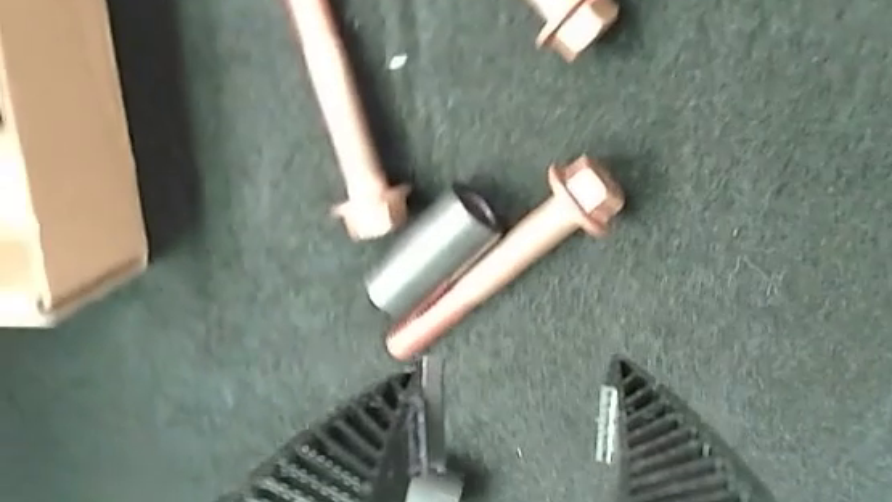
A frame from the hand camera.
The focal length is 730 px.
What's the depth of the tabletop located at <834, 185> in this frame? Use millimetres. Maybe 168 mm.
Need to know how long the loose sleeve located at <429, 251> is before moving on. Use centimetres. I'd guess 3.7 cm.
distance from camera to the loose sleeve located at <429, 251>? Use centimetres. Estimated at 16.6 cm.
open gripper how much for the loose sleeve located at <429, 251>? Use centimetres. Something like 1.7 cm.
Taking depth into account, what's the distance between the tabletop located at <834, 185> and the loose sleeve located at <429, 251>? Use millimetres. I'd say 94 mm.
